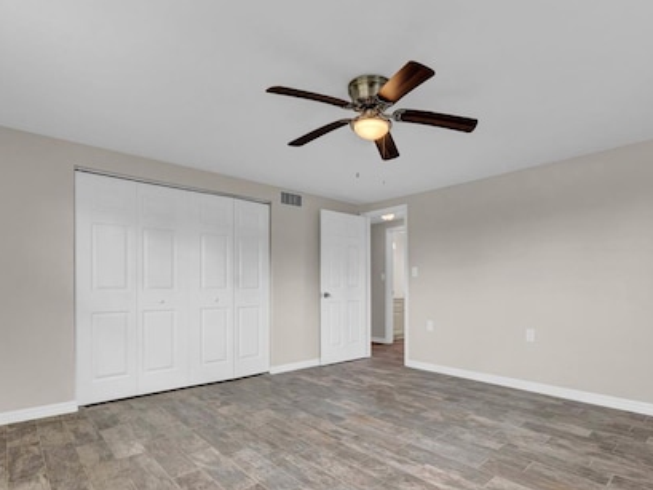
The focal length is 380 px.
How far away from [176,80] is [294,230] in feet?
8.65

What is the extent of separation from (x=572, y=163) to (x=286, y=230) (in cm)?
327

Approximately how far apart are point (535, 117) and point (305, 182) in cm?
263

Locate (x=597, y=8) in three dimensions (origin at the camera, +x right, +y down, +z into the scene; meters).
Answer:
(1.22, -1.04, 1.64)

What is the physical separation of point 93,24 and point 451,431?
10.4 feet

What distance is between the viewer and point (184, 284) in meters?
4.13

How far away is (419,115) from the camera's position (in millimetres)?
2139

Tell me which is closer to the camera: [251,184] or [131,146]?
[131,146]

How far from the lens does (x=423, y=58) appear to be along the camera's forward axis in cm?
208

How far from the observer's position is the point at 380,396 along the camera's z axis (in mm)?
3499

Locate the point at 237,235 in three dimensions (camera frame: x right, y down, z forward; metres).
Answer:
(-0.98, -0.07, 4.53)

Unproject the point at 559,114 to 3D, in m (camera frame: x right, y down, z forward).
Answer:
(1.70, -0.93, 2.62)

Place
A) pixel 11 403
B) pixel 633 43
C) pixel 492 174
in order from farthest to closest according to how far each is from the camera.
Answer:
pixel 492 174, pixel 11 403, pixel 633 43

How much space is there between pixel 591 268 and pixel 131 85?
3865mm

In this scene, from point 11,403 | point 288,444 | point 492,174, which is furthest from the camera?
point 492,174

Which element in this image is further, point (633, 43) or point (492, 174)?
point (492, 174)

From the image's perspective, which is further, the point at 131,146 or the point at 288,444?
the point at 131,146

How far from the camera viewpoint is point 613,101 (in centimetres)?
240

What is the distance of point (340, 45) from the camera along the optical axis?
203 cm

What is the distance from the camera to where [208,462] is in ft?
7.55

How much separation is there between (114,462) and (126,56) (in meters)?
2.35

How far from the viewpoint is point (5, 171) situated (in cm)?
338

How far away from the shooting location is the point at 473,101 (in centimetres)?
250
